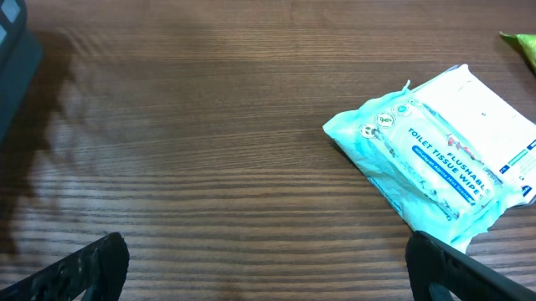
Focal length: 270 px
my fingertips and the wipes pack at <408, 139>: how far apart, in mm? About 143 millimetres straight-line.
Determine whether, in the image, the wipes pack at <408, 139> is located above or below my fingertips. In the image, the wipes pack at <408, 139> is above the fingertips.
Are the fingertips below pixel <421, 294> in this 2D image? No.
